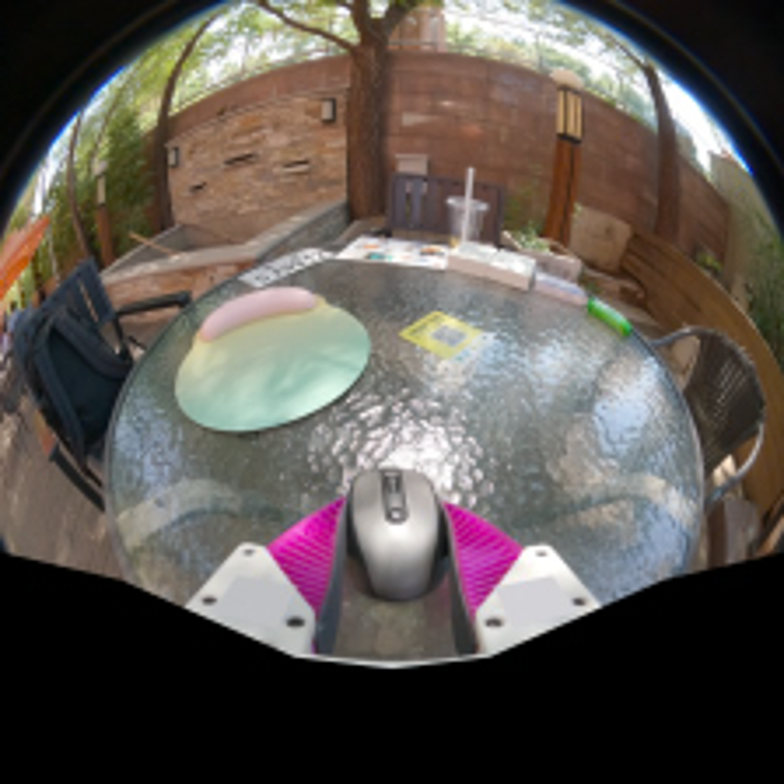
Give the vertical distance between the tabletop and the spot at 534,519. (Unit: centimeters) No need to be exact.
0cm.

